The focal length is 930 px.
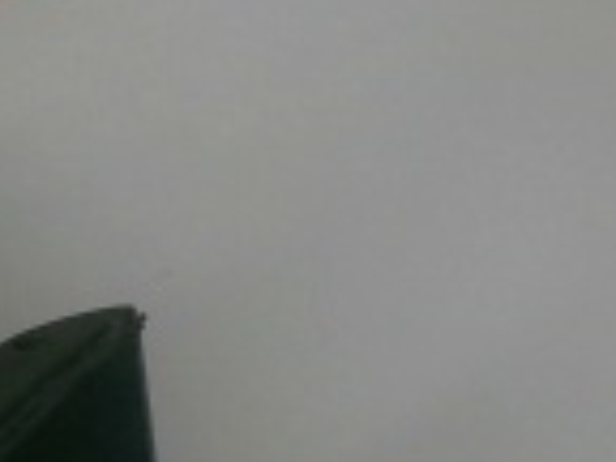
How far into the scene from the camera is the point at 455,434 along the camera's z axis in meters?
0.244

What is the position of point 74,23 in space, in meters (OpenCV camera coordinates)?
(-0.086, -0.079, 0.386)

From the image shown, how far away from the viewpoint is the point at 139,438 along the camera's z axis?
0.093 metres

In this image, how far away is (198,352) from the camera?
271mm

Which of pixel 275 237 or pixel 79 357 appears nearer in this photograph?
pixel 79 357

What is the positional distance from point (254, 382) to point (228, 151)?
0.096 m

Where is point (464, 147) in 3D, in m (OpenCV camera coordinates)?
(0.055, -0.029, 0.322)

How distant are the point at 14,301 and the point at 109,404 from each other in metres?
0.212

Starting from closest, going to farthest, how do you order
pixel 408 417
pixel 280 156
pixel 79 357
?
pixel 79 357 < pixel 408 417 < pixel 280 156

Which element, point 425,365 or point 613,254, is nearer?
point 425,365

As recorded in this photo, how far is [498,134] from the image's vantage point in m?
0.326

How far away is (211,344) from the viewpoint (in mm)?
273

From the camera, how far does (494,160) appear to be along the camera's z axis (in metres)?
0.317

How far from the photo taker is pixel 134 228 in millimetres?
306

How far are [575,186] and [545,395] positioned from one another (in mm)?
86

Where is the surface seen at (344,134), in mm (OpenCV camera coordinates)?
(14, -33, 331)

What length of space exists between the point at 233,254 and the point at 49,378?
0.212 meters

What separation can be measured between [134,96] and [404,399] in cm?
16.1

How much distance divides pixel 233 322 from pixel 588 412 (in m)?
0.105

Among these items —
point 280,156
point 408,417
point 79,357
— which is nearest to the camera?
point 79,357

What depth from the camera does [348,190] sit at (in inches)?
12.27

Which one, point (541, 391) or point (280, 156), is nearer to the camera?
point (541, 391)

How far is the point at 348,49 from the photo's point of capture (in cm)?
36.4
